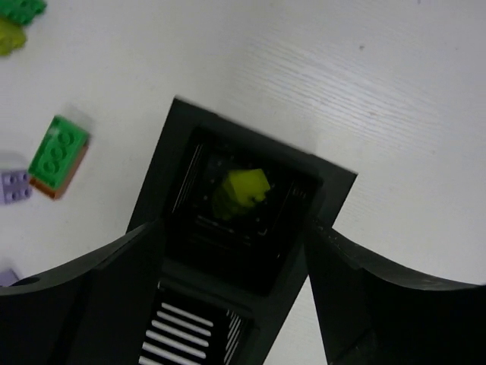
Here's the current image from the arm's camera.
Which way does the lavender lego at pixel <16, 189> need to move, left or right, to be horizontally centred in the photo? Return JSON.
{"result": "right"}

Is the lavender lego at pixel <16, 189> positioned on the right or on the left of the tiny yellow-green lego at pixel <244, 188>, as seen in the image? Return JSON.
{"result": "left"}

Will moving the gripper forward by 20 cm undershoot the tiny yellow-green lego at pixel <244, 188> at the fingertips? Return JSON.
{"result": false}

